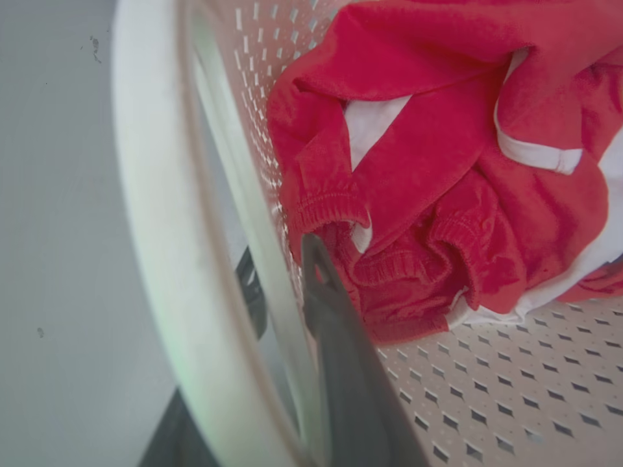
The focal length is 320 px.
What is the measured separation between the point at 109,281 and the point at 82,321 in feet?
0.233

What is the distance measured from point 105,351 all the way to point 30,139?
33.1 cm

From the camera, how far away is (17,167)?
0.430 m

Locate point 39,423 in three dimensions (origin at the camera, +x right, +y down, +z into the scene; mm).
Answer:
(-396, 279, 430)

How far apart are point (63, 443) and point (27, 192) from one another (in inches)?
14.63

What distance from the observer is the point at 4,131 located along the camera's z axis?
42.8 cm

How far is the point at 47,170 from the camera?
433 mm

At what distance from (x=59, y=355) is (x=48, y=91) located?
388 mm

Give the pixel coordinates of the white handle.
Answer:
[152,213]

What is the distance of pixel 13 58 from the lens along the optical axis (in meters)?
0.426

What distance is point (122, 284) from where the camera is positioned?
43.9 centimetres

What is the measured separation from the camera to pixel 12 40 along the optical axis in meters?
0.425

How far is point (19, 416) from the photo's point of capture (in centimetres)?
42.6

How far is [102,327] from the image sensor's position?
0.437m

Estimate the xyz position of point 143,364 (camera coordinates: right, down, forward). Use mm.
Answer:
(-238, 186, 440)
